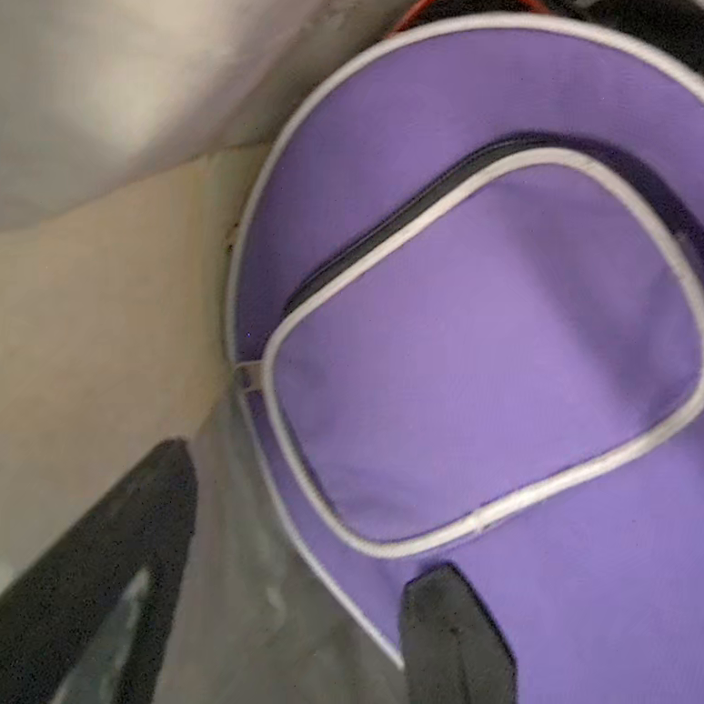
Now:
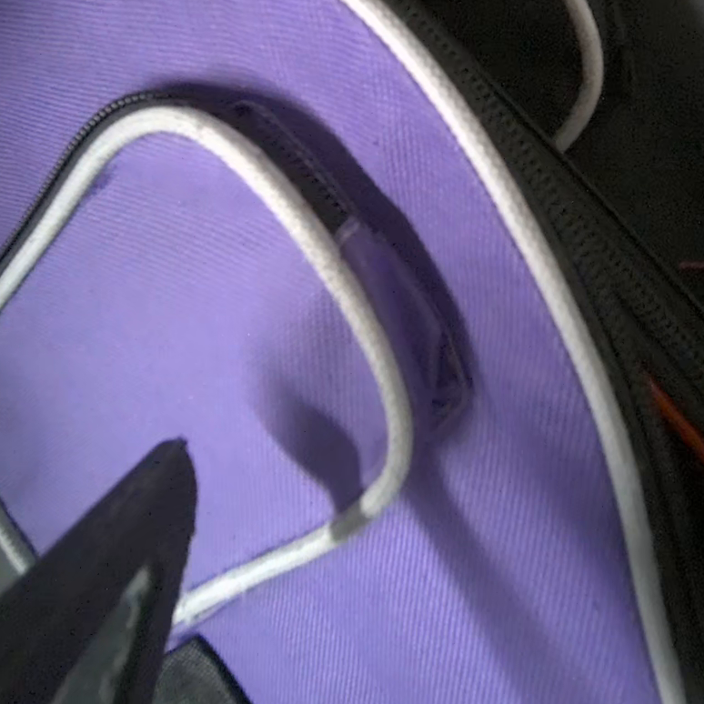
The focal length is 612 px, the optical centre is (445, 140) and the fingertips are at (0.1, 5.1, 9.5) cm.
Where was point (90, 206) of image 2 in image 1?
[460, 211]
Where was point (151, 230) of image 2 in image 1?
[515, 228]
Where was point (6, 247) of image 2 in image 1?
[365, 237]
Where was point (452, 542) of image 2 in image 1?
out of view
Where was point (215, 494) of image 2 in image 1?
[522, 427]
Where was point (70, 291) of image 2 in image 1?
[416, 272]
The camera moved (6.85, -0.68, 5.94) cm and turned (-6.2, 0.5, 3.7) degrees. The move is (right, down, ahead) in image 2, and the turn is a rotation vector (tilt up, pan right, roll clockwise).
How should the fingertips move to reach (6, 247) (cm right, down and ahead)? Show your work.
Same point in image 1: (365, 237)
Lens distortion: small
Without the rotation = (365, 237) rotated by (6.2, -0.5, -3.7) degrees = (365, 175)
Shift in x = 365 - 6 = 359 px
Pixels from centre = 365 - 445 = -80 px
Depth = (focal length * move right - pixels from centre * move ahead) / shift = (612 * 6.85 - (-80) * 5.94) / 359 = (4192.2 - (-475.2)) / 359 = 4667.4 / 359 = 13.0 cm
Right of the camera ≈ -9.3 cm
Down from the camera ≈ 2.1 cm
From the fingertips = (right, down, depth) - fingertips = (-9.3, 2.1, 13.0) - (0.1, 5.1, 9.5) = (-9.4, -3.0, 3.5) cm
If I closed now, would that point be between the fingertips? no
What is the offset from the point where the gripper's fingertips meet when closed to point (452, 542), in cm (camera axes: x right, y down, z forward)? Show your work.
Same point in image 1: out of view, so can't triangulate
Estimated depth ≈ 10.6 cm
Right of the camera ≈ 0.1 cm
Down from the camera ≈ 6.5 cm
From the fingertips = (right, down, depth) - fingertips = (0.1, 6.5, 10.6) - (0.1, 5.1, 9.5) = (0.0, 1.4, 1.1) cm
If I closed now, would that point be between the fingertips? maybe
